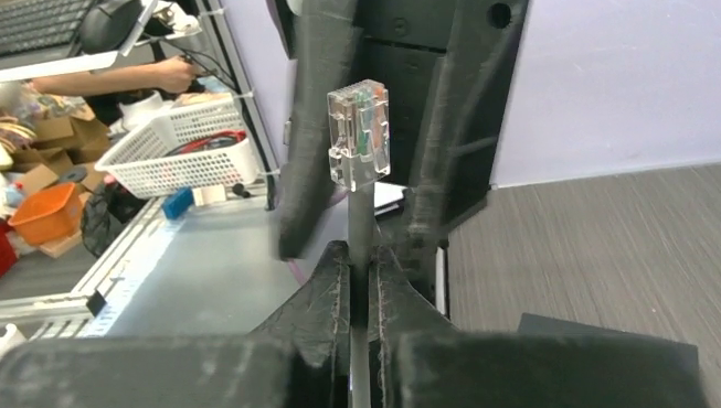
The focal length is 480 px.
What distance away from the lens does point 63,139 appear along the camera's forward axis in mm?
3303

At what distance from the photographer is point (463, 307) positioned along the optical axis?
56.4cm

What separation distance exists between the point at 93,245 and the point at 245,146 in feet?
5.39

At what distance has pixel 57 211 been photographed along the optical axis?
8.372ft

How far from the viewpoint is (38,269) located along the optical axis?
2.47m

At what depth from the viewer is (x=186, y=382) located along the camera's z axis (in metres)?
0.03

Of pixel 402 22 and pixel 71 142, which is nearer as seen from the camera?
pixel 402 22

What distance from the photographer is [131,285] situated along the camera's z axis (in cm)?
74.9

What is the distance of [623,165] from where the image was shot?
77.7 cm

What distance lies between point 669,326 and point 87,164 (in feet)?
11.55

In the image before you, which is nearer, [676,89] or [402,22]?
[402,22]

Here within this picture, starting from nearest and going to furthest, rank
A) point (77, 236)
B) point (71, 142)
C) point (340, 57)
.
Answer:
1. point (340, 57)
2. point (77, 236)
3. point (71, 142)

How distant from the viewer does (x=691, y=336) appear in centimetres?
46.3

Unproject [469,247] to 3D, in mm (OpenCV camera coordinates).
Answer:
(150, 59, 650)

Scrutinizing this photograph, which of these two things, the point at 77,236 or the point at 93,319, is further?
the point at 77,236

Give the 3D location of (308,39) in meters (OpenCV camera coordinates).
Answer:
(-0.014, -0.045, 0.130)

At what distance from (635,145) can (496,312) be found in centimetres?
41.7

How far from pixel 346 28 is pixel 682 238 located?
1.977 feet

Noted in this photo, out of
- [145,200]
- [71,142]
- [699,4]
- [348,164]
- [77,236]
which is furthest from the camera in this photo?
[71,142]

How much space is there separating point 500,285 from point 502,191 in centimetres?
20.8

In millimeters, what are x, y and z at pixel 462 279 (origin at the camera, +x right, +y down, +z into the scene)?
(129, 96, 603)

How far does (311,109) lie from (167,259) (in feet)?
2.44

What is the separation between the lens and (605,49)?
2.228ft
